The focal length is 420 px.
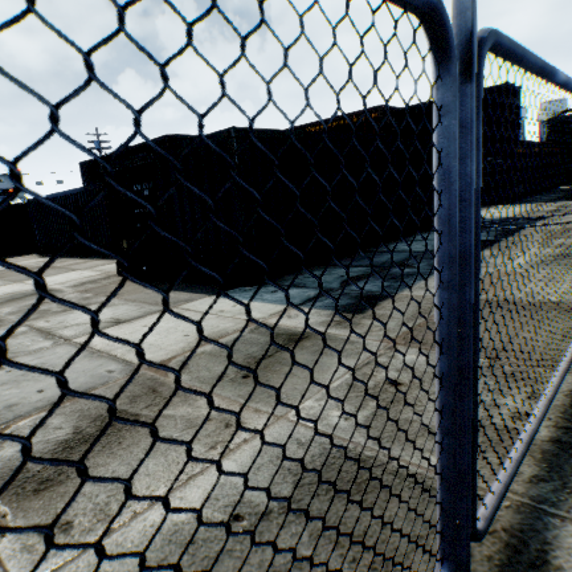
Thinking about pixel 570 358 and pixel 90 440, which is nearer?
pixel 90 440

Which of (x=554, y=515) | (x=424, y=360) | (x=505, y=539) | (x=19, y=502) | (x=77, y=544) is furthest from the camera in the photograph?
(x=424, y=360)

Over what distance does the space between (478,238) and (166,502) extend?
4.47ft

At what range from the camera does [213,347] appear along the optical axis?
5067 mm

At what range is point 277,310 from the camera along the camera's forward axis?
650 cm

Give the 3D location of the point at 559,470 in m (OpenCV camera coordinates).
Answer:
(1.55, 1.07, 2.58)

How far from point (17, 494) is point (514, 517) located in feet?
9.59

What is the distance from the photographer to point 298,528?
2208 mm

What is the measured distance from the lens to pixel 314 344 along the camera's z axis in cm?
490

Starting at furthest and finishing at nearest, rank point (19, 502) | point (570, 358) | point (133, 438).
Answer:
point (570, 358), point (133, 438), point (19, 502)

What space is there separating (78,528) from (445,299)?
230cm

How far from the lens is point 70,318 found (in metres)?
7.13

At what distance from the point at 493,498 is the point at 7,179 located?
62.3 meters

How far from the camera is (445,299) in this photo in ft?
4.67

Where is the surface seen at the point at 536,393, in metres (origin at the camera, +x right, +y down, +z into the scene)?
(1.91, 0.84, 3.48)

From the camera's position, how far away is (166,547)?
211cm

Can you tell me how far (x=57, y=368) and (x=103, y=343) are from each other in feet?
2.83

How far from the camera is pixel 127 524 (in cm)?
227

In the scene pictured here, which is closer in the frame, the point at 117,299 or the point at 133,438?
the point at 133,438

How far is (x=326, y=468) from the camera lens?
2.70 m

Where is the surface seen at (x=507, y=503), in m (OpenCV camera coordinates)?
(1.15, 1.16, 2.34)

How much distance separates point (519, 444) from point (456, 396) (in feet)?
4.52

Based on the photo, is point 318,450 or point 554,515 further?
point 318,450
